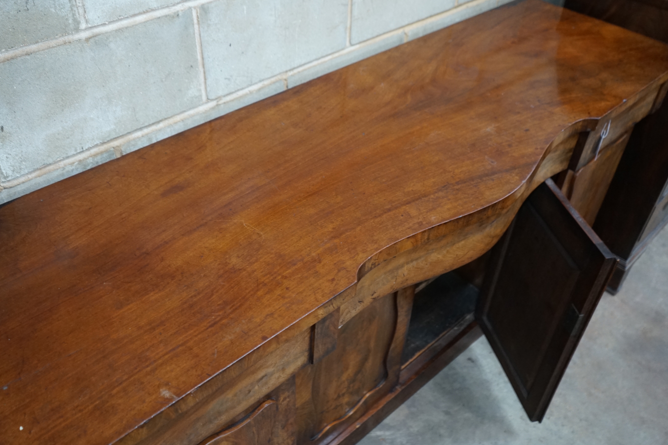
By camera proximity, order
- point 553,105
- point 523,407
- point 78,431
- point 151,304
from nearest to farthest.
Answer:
point 78,431 → point 151,304 → point 553,105 → point 523,407

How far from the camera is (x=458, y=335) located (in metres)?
1.63

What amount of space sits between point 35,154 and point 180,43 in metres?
0.34

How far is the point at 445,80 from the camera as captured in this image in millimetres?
1331

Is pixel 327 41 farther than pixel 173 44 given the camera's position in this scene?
Yes

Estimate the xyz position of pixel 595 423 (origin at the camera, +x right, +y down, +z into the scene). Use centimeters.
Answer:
(74, 57, 159)

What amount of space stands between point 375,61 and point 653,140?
920 millimetres

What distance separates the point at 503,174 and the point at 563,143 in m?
0.28

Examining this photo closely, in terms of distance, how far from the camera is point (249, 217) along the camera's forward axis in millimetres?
939

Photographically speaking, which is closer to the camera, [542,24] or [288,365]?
[288,365]

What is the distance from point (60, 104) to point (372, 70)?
716 millimetres

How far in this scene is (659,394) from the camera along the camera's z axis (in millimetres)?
1671

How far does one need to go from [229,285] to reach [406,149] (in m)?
0.48

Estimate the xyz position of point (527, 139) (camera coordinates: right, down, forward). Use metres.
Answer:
(0.39, -0.17, 1.14)

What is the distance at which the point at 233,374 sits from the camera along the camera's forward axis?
741 mm

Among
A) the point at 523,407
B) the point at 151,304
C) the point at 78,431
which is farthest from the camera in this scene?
the point at 523,407

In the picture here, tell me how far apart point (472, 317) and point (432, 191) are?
0.79 meters

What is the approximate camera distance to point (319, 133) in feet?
3.77

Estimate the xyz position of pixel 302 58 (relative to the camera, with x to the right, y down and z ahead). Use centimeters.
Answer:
(-7, -38, 131)

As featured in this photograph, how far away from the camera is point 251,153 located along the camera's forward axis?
1.09 meters

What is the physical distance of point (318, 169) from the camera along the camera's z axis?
1048 millimetres

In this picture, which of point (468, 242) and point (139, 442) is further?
point (468, 242)

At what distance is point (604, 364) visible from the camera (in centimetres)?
175
